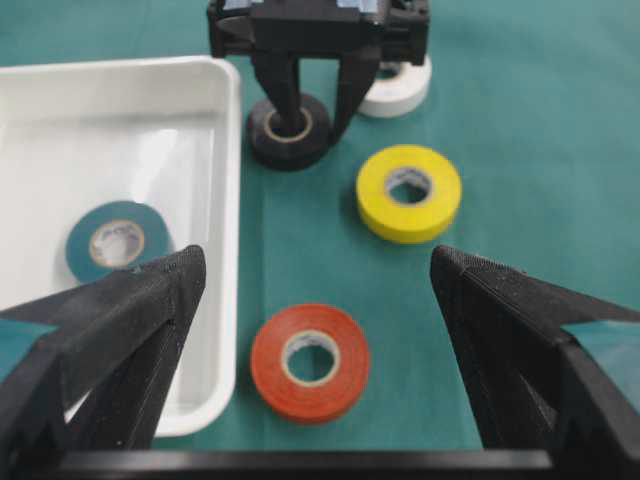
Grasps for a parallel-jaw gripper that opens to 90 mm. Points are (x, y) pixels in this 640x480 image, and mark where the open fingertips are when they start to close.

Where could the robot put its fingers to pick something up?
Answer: [[277, 309], [379, 393]]

